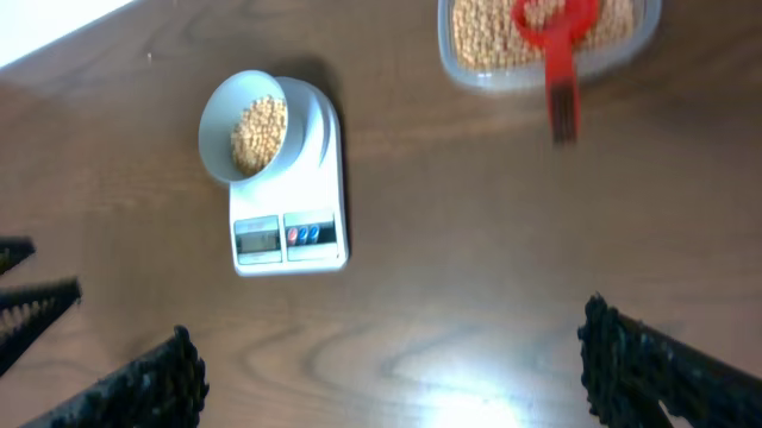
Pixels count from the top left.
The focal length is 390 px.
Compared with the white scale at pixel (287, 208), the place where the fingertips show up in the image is lower.
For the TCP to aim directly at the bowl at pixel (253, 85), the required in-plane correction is 13.7 centimeters to the left and 2.3 centimeters up.
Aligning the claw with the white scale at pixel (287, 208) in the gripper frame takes 10.4 centimeters to the left and 10.8 centimeters down.
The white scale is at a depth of 43.9 centimeters.
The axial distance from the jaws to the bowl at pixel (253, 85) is 36.2 centimeters.
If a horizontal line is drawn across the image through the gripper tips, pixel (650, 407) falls below it.
